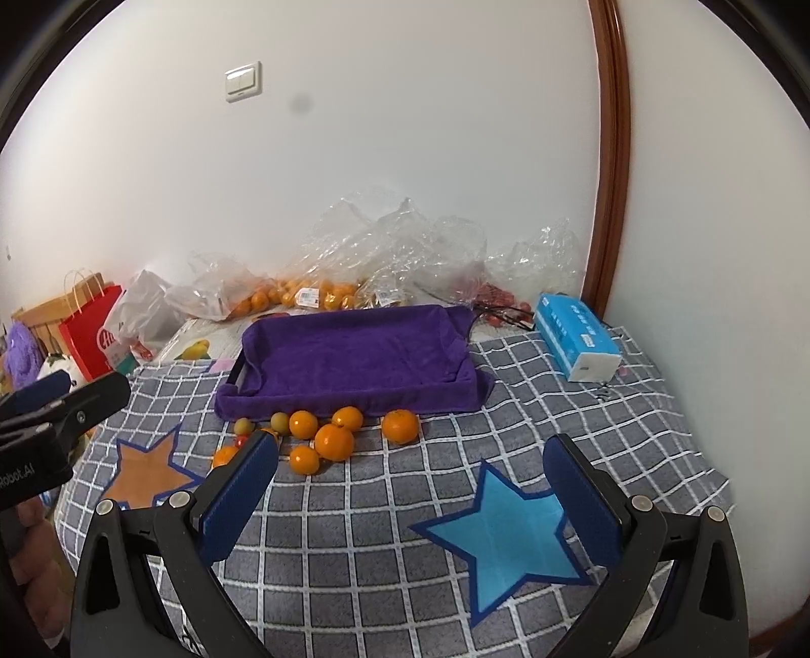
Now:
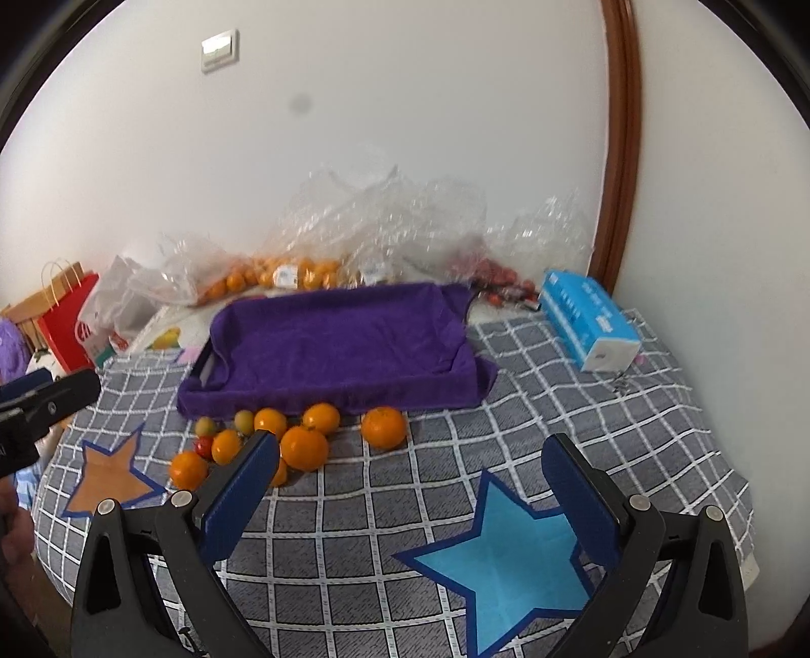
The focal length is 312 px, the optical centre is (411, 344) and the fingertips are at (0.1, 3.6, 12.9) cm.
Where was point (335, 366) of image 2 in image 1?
[356, 376]
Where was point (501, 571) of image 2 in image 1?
[497, 540]
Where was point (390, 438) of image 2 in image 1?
[405, 434]
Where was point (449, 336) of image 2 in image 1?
[454, 351]
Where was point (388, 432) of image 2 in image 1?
[404, 430]
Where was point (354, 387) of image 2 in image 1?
[375, 393]
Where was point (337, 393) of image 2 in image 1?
[361, 398]
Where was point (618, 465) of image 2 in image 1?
[597, 459]
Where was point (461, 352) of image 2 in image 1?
[464, 365]
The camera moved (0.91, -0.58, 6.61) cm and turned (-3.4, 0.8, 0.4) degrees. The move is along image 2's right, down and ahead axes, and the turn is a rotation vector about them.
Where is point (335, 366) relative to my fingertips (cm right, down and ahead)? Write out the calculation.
Same point in image 1: (356, 376)
Lens distortion: too large to triangulate
Depth ≈ 36.5 cm
Right of the camera ≈ -9.1 cm
Down from the camera ≈ 2.6 cm
From the fingertips = (right, down, depth) − fingertips = (-9.1, 2.6, 36.5) − (0.1, 3.6, 12.9) = (-9.2, -1.0, 23.6) cm
Would closing now pinch that exact spot? no
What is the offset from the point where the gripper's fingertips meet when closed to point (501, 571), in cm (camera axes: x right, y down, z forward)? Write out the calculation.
Same point in image 1: (497, 540)
Lens distortion: too large to triangulate
Depth ≈ 18.0 cm
Right of the camera ≈ 6.8 cm
Down from the camera ≈ 16.9 cm
From the fingertips = (right, down, depth) − fingertips = (6.8, 16.9, 18.0) − (0.1, 3.6, 12.9) = (6.7, 13.3, 5.1) cm
Would closing now pinch that exact spot? no
